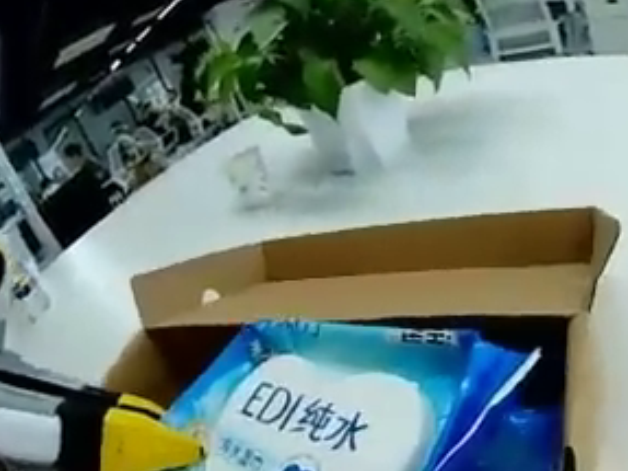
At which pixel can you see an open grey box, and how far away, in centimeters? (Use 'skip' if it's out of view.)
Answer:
skip
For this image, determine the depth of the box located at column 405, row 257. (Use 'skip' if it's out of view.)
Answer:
Approx. 35.9cm
